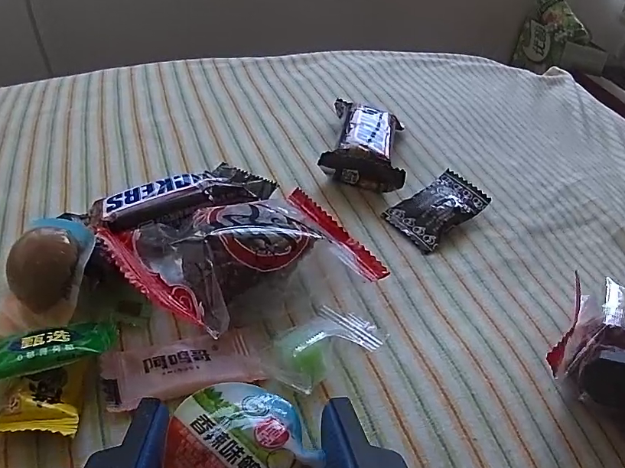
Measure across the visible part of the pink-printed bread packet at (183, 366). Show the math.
True size: about 4.8 cm
Opposite edges: (102, 385), (254, 350)
Apparent size = sqrt((254 - 102)^2 + (385 - 350)^2) = 156 px
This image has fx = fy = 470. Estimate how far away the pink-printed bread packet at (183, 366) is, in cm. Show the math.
Depth = focal length * true size / apparent size = 470 * 4.8 / 156 = 14.5 cm
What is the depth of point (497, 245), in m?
0.19
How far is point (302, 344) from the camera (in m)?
0.13
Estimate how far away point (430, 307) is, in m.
0.17
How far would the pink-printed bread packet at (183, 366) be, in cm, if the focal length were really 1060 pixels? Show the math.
Depth = focal length * true size / apparent size = 1060 * 4.8 / 156 = 32.6 cm
